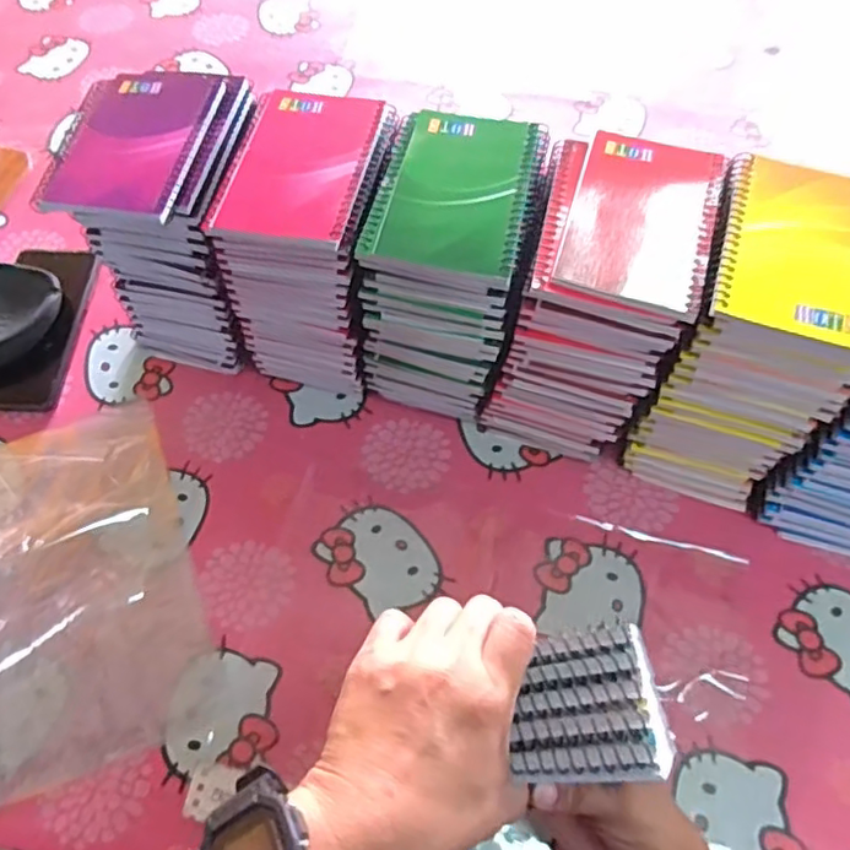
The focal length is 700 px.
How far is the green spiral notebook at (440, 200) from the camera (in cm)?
43.7
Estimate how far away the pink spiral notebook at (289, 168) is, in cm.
45.0
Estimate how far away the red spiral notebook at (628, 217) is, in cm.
42.2
